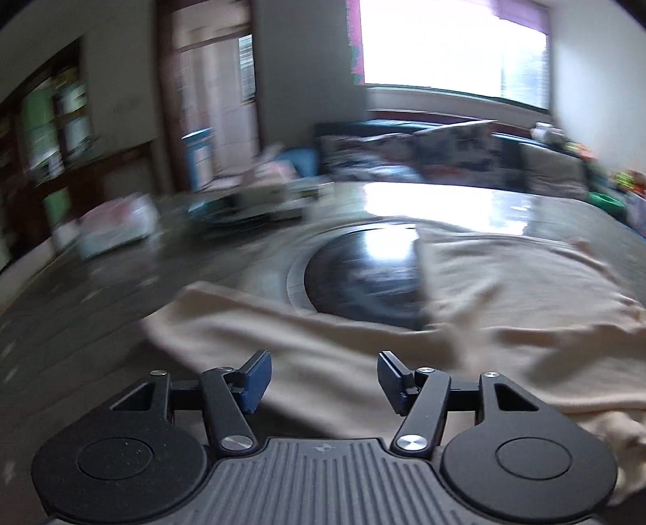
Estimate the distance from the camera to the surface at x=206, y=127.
about 356.6 cm
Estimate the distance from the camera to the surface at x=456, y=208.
about 45.1 cm
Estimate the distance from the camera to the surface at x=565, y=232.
about 38.4 cm
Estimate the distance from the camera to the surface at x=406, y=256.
about 33.1 cm
